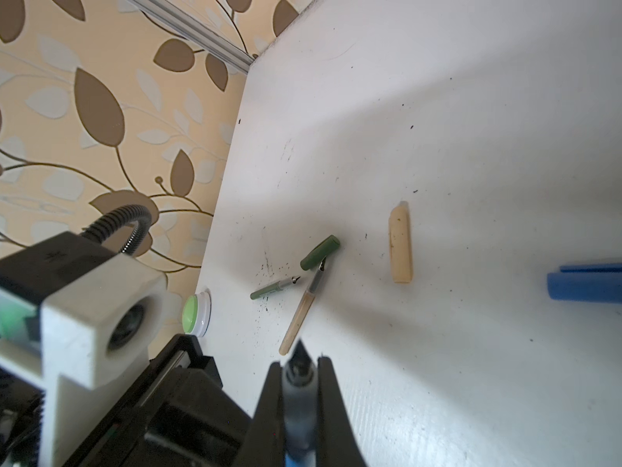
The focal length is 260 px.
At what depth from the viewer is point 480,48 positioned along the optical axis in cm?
20.4

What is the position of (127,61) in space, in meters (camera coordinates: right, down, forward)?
(-0.420, -0.368, 0.564)

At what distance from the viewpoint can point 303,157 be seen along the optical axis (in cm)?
36.8

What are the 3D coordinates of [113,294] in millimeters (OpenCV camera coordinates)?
(-63, 18, 80)

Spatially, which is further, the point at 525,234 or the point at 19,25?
the point at 19,25

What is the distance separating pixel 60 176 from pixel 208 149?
32.1 centimetres

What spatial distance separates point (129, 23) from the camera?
0.558 meters

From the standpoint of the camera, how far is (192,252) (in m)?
0.697

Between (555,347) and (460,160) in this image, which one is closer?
(555,347)

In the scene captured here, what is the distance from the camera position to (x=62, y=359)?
7.6cm

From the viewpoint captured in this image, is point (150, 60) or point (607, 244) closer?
point (607, 244)

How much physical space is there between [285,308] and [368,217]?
15.6cm

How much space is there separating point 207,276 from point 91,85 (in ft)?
1.508

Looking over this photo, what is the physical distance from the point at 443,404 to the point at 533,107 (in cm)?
18.6

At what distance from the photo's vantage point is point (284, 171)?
1.321 ft

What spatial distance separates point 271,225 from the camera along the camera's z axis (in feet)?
1.318

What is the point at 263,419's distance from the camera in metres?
0.069
